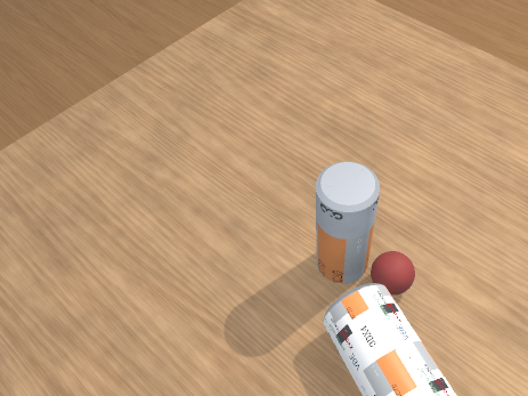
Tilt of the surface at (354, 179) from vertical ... 90°
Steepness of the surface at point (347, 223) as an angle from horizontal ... 90°
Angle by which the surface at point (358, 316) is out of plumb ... 71°
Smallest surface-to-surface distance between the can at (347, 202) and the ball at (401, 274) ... 0.6 cm
